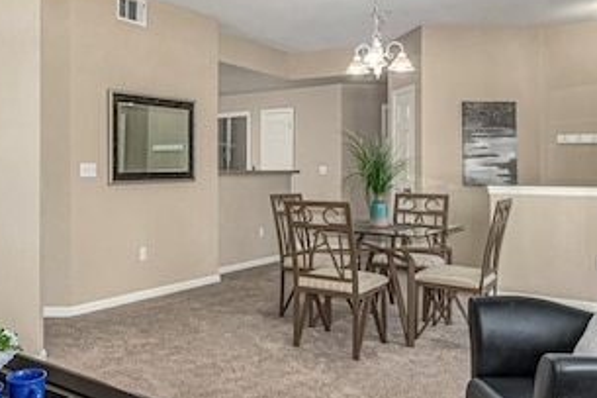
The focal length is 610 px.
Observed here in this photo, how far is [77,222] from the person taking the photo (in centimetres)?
461

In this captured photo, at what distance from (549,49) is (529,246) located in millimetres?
2283

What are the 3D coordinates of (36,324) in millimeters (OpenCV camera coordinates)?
(-1488, 709, 3305)

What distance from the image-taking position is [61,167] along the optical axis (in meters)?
4.55

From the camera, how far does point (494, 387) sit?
2.06m

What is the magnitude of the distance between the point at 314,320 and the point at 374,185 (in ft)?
3.63

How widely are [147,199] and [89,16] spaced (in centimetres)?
162

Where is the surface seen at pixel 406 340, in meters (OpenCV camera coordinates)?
(0.68, 0.91, 4.13)

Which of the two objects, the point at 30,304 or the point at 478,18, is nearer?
the point at 30,304

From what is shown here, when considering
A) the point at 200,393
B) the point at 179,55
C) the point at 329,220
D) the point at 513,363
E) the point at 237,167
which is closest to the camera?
the point at 513,363

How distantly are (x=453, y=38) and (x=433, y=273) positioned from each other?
3147 millimetres

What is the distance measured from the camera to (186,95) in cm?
563

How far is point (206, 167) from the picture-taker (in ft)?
19.2

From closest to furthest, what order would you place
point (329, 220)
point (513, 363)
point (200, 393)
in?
point (513, 363) < point (200, 393) < point (329, 220)

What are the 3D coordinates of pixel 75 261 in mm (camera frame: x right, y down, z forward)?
(-1759, 492, 4604)

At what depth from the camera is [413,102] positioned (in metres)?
6.68

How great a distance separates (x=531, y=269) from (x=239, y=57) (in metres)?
3.66

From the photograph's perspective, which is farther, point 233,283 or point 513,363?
point 233,283

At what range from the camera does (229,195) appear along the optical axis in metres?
6.85

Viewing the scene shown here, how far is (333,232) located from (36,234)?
5.81 feet

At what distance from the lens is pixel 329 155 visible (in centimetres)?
854

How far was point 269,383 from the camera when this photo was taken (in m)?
3.29
